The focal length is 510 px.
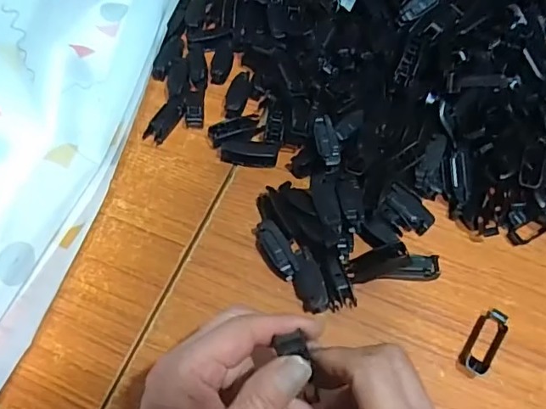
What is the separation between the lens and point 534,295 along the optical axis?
0.410 meters

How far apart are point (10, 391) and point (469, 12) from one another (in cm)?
48.8

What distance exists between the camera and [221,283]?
1.282 feet

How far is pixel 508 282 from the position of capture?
41.3 cm

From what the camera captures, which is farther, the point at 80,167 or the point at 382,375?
the point at 80,167

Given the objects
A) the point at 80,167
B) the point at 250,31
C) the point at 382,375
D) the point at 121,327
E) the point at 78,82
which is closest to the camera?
the point at 382,375

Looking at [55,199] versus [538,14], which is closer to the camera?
[55,199]

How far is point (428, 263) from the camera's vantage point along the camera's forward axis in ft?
1.301

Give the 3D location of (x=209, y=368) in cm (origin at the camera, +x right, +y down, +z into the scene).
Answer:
(-3.2, 8.2, 25.4)

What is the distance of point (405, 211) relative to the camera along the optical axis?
0.422 m

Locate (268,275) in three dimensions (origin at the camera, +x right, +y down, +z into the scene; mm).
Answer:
(-3, 55, 396)

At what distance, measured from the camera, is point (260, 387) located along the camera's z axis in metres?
0.259

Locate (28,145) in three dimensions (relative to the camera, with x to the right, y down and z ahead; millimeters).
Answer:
(-206, -50, 419)

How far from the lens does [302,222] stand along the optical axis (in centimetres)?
40.2

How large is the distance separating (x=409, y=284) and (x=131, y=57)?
32.7cm

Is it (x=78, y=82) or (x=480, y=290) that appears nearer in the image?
(x=480, y=290)

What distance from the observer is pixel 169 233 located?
40.7cm

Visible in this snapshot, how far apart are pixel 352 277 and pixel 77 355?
209 mm

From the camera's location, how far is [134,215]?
412 millimetres

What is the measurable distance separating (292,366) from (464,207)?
0.240 meters

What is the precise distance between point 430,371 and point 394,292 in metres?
0.062

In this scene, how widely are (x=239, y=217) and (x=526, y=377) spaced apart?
242 millimetres

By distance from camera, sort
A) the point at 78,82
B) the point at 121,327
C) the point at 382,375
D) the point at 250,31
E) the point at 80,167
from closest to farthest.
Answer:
the point at 382,375 → the point at 121,327 → the point at 80,167 → the point at 78,82 → the point at 250,31
